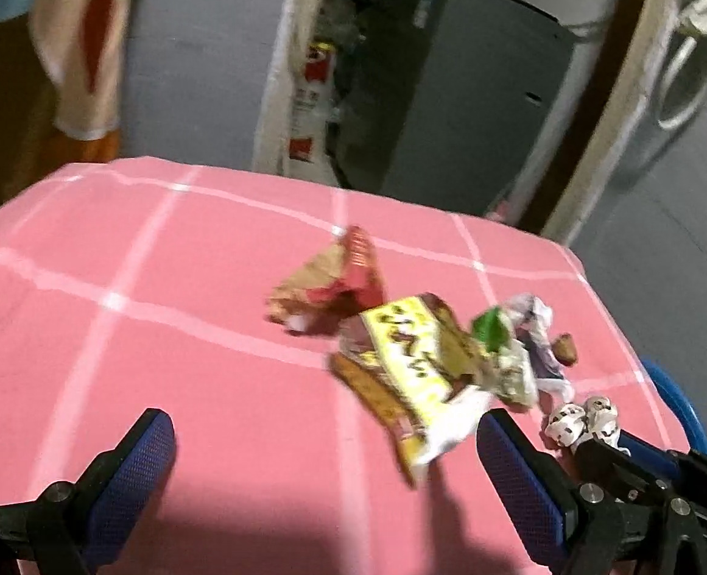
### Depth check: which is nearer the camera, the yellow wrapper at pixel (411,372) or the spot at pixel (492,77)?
the yellow wrapper at pixel (411,372)

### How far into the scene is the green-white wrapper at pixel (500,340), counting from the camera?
15.7 centimeters

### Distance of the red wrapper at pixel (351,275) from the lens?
15.3 centimeters

